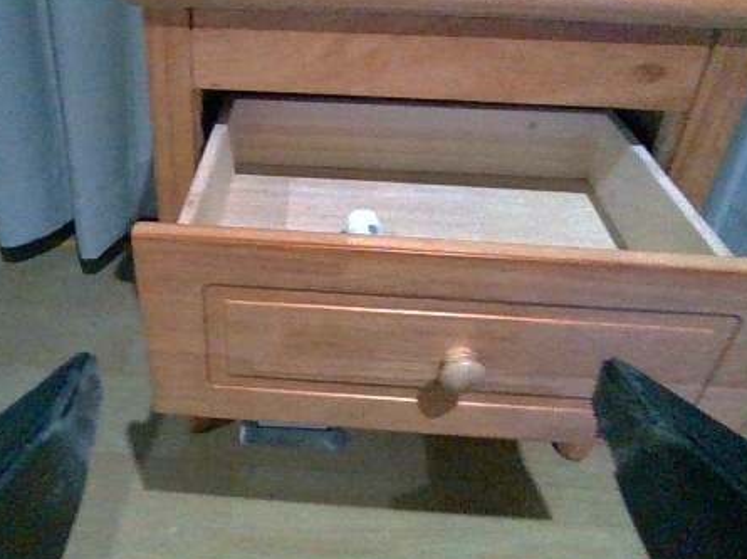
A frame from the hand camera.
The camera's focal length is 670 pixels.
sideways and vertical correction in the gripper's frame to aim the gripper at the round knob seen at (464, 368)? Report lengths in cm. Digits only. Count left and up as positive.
[-9.4, -18.3]
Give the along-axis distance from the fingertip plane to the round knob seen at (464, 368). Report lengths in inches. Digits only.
8.5
